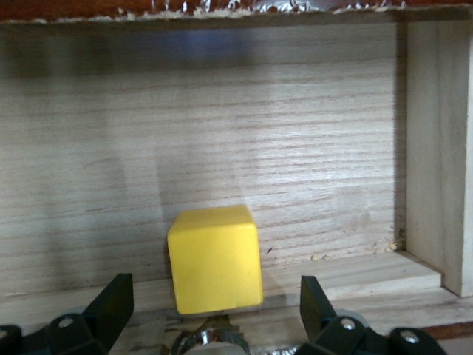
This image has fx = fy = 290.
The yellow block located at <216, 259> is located 2.1 cm from the end effector's fingertips.
